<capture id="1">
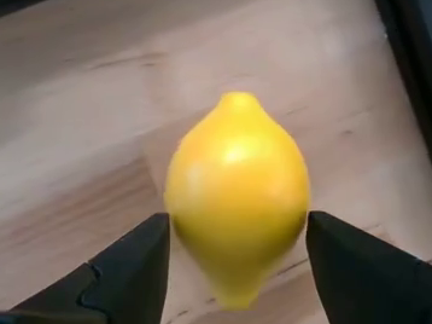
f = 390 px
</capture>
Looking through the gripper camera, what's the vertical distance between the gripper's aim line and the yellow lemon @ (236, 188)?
Target offset 1.2 centimetres up.

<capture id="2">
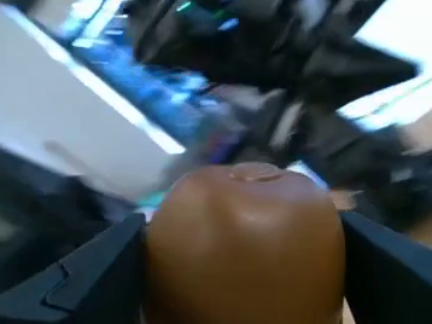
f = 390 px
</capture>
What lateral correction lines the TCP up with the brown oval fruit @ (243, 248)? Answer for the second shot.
Something like 0.3 centimetres to the left.

